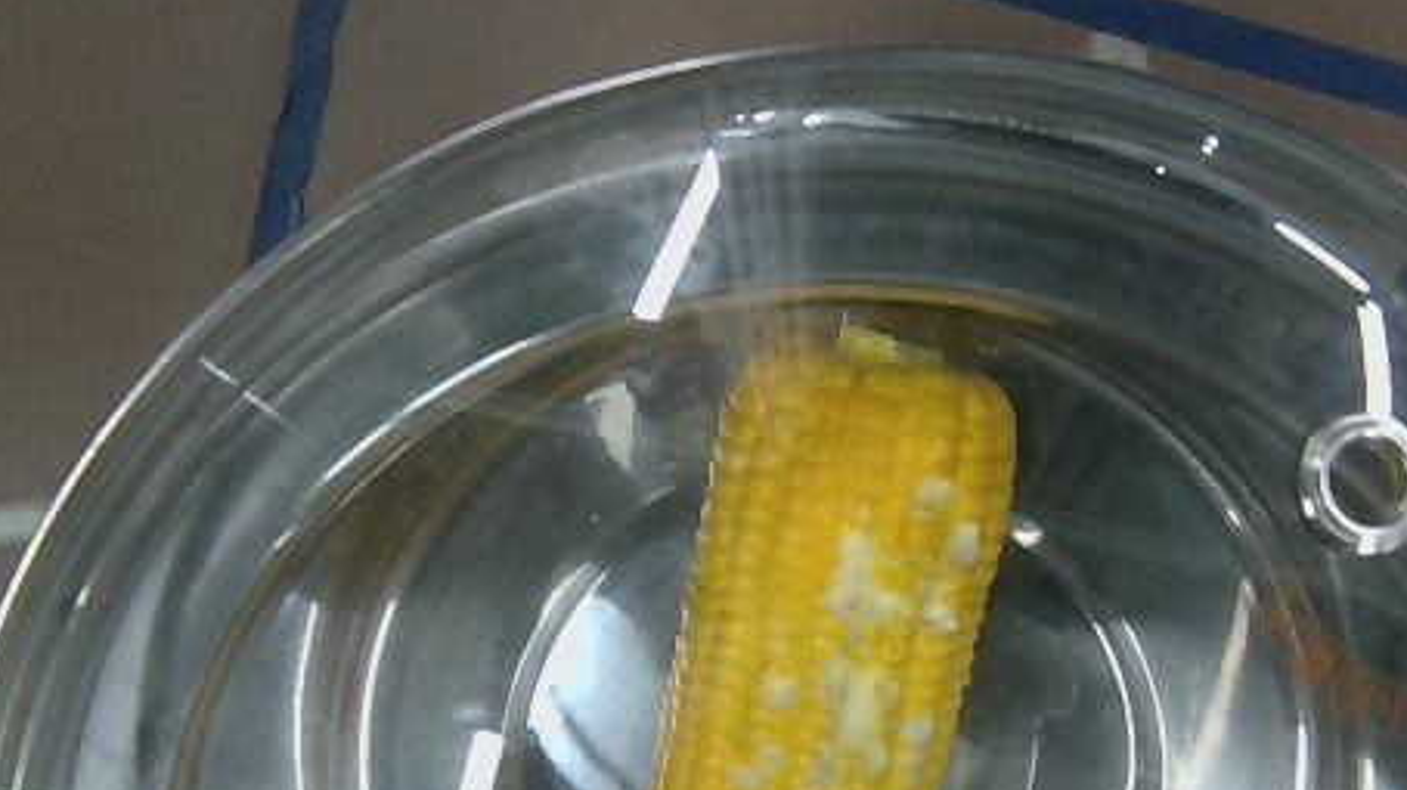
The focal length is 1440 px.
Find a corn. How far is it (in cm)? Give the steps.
Position in the image: (853, 515)
Endpoints: (683, 624), (966, 681)
Size in pixels = sqrt((966 - 683)^2 + (681 - 624)^2) = 289 px
Physical size: about 4.8 cm
Depth = focal length * physical size / size in pixels = 1440 * 4.8 / 289 = 23.9 cm
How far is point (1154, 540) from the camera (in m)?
0.274
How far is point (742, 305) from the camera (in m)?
0.199
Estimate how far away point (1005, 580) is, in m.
0.292
